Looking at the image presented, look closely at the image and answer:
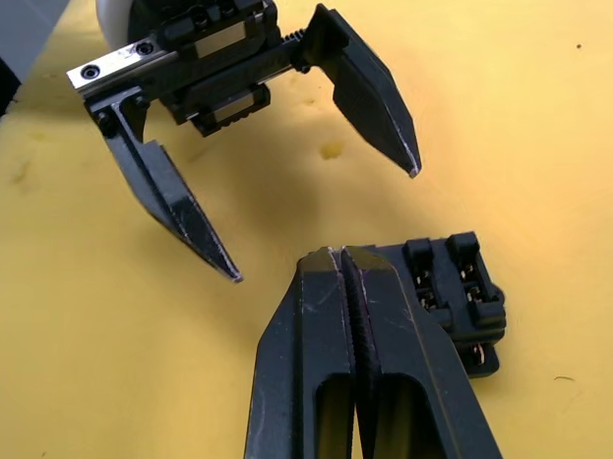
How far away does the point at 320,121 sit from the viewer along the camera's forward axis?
0.187m

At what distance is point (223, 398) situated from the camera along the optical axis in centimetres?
12.8

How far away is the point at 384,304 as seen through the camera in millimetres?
70

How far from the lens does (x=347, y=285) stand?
0.078 meters

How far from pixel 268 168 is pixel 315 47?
5.5 centimetres

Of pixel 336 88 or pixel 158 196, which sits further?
pixel 336 88

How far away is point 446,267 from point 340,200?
5.3 centimetres

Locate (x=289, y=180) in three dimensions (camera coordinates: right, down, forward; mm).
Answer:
(-7, -22, 172)

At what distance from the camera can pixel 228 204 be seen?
0.548ft

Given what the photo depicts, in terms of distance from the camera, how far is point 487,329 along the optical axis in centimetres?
11.9

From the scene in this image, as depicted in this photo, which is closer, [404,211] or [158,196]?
[158,196]

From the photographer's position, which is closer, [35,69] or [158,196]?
[158,196]

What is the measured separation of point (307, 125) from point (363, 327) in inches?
5.43

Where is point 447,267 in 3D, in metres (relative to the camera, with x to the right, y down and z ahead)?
(0.048, 0.013, 0.131)

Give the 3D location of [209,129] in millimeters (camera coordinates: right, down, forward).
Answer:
(-42, -44, 167)

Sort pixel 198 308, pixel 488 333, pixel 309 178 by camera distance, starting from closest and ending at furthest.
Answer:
1. pixel 488 333
2. pixel 198 308
3. pixel 309 178

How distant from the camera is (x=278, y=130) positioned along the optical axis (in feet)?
0.611

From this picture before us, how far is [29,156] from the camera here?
187 millimetres

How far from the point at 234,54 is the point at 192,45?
0.060ft

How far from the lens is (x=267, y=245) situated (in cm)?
15.7

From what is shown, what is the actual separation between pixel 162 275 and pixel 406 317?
111 mm

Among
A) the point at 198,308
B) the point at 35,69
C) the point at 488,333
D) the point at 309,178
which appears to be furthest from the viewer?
the point at 35,69

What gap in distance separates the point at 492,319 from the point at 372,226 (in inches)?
2.29
